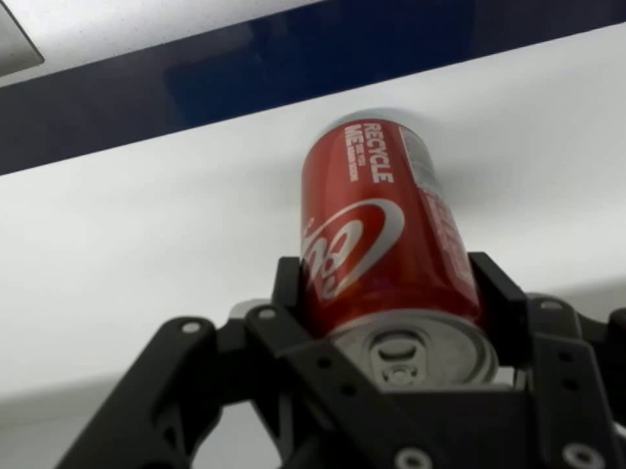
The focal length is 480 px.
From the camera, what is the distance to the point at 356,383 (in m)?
0.090

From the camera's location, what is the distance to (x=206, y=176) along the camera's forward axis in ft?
0.748

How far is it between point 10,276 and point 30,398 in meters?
0.209

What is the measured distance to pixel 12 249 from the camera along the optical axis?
252 millimetres

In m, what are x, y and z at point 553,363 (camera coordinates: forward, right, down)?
(0.095, 0.047, 0.025)

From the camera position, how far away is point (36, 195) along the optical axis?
0.732 feet

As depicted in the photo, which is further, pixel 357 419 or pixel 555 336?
pixel 555 336

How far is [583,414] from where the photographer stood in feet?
0.263

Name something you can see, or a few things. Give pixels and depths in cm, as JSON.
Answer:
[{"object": "red can", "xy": [375, 196], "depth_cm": 14.8}, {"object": "open cabinet", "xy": [68, 274], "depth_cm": 27.6}]

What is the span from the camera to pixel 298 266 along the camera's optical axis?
152mm

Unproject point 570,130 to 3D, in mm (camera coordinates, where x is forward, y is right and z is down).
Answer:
(238, 125, -51)

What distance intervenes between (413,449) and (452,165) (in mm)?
195

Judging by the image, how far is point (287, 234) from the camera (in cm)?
27.2

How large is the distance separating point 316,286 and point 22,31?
36.42 inches

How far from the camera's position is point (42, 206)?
0.751ft

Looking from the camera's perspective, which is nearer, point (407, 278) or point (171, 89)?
point (407, 278)

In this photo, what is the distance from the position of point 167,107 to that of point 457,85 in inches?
5.05

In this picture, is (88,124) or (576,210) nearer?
(88,124)
